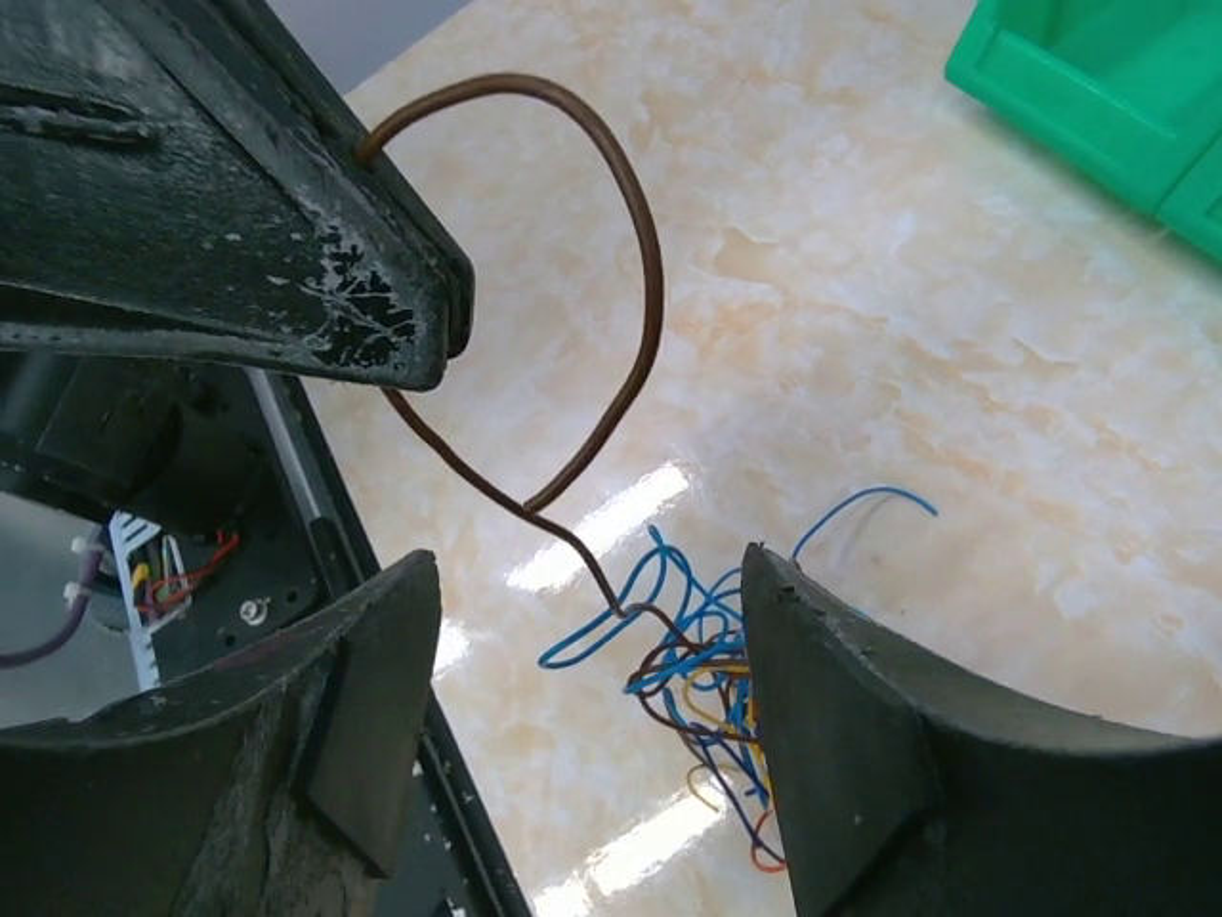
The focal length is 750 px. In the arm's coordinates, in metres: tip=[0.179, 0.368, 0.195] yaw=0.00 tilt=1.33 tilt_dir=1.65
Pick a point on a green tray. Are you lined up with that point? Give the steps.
Green tray: at (1117, 48)
Going straight down, the gripper lands at: (592, 566)
Error right in the image ~ 0.212 m
Error up in the image ~ 0.290 m
Image right, in the arm's axes = (cos(yaw), sin(yaw)) = (cos(0.00), sin(0.00)) = (1.000, 0.000)
Image up, in the arm's axes = (-sin(yaw), cos(yaw)) = (0.000, 1.000)
Move = error right * image right + error up * image up = 0.212 * (1.000, 0.000) + 0.290 * (0.000, 1.000) = (0.212, 0.290) m
New position = tip + move = (0.179, 0.368) + (0.212, 0.290) = (0.391, 0.658) m
Length of the move = sqrt(0.212**2 + 0.290**2) = 0.359 m
Lined up (within 0.02 m)? 0.359 >= 0.02, so no
